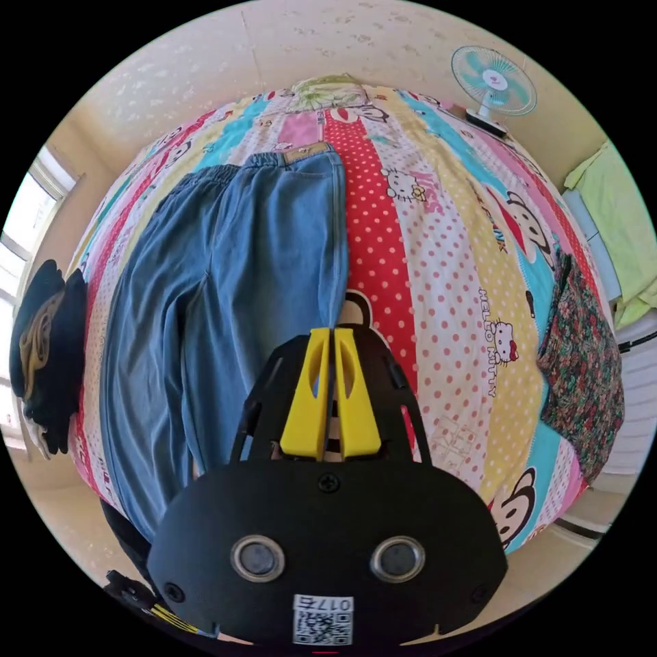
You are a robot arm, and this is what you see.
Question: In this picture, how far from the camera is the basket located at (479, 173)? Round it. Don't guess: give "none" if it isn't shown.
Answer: none

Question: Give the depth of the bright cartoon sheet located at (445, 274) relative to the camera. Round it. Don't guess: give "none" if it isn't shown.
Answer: 8 inches

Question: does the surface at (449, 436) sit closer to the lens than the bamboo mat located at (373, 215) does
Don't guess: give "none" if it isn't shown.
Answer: none

